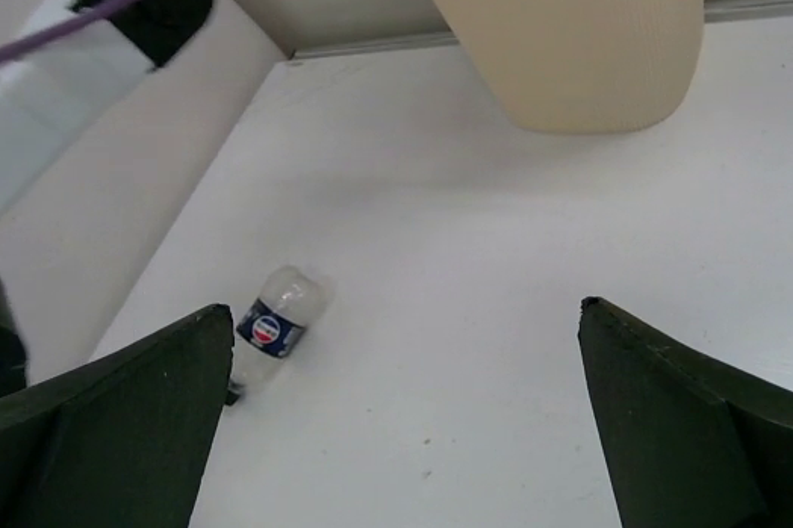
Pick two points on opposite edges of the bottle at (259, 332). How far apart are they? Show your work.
Physical size ≈ 6.0 cm
Opposite edges: (242, 319), (289, 355)
Apparent size = √((289 − 242)² + (355 − 319)²) = 59 px
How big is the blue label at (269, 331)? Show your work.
Physical size ≈ 5.7 cm
Opposite edges: (245, 316), (292, 346)
Apparent size = √((292 − 245)² + (346 − 316)²) = 56 px
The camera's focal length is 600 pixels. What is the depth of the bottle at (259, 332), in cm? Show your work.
Depth = focal length × physical size / apparent size = 600 × 6.0 / 59 = 61.0 cm
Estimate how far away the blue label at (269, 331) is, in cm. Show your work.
Depth = focal length × physical size / apparent size = 600 × 5.7 / 56 = 61.1 cm
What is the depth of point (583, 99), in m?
0.560
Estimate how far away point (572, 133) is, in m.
0.618
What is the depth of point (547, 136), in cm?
63.4
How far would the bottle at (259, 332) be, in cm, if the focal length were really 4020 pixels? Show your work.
Depth = focal length × physical size / apparent size = 4020 × 6.0 / 59 = 408.8 cm
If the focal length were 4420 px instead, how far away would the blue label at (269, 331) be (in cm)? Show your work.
Depth = focal length × physical size / apparent size = 4420 × 5.7 / 56 = 449.9 cm
